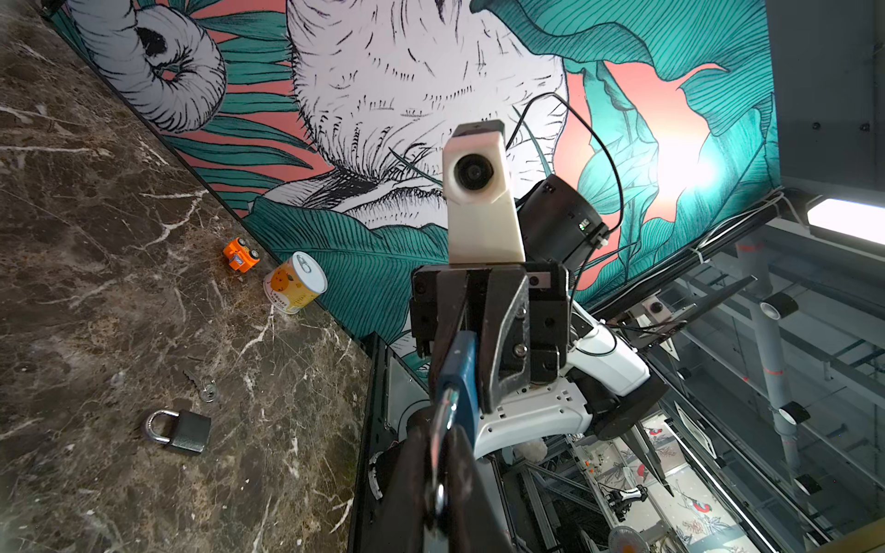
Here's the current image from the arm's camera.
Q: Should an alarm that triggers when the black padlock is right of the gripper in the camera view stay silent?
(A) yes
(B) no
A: A
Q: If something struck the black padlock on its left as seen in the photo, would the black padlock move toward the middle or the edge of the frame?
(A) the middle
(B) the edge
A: A
